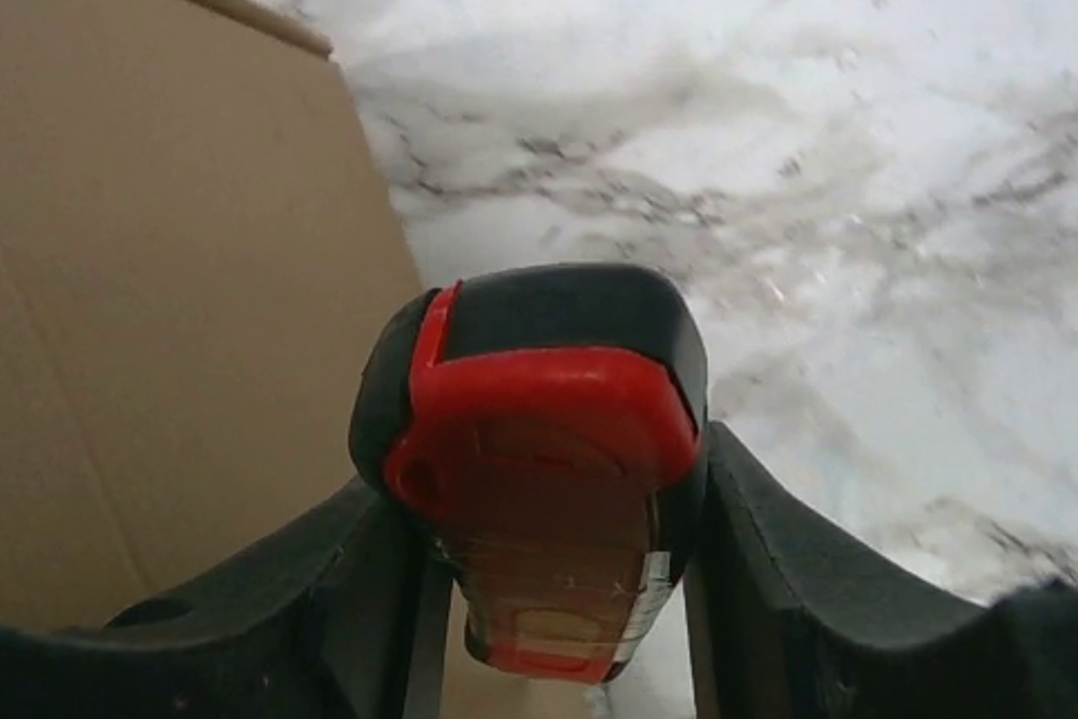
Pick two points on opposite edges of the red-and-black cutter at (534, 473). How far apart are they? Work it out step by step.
True size ≈ 3.6 cm
Edges: (362, 473), (704, 473)
Size in pixels = 704 - 362 = 342 px
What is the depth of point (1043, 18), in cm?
28.4
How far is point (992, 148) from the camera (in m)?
0.286
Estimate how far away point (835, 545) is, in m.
0.089
